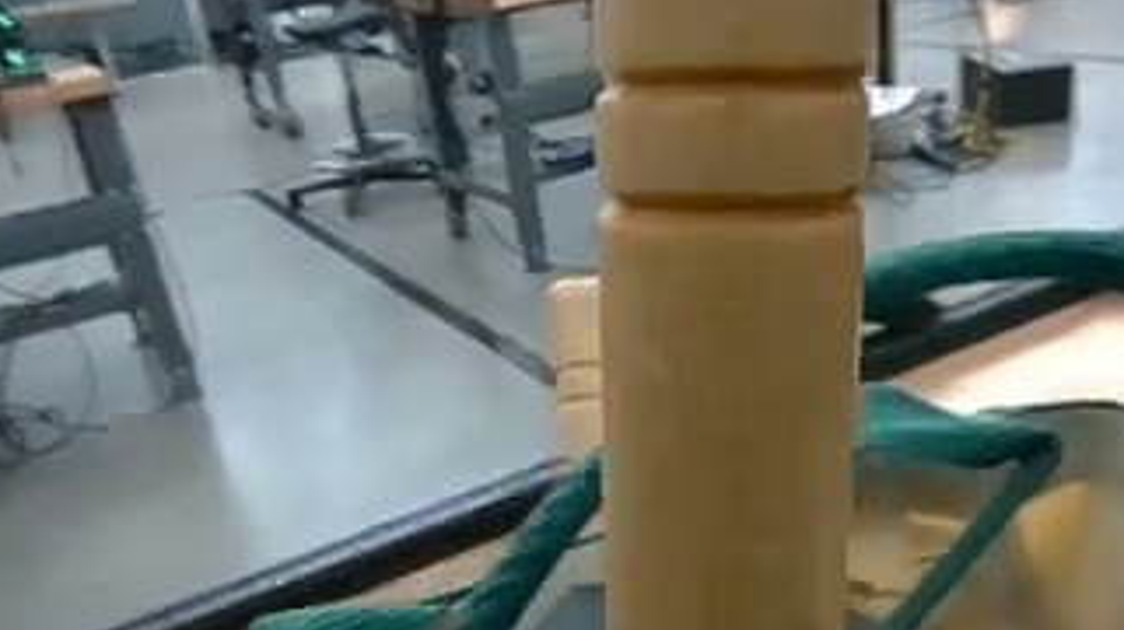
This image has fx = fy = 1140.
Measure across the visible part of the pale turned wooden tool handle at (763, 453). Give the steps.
True span ≈ 1.7 cm
Edge pixels: (605, 448), (850, 456)
Span in the image = √((850 - 605)² + (456 - 448)²) = 245 px
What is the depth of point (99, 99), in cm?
279.6
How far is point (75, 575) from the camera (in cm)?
228.3
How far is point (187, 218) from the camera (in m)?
4.677
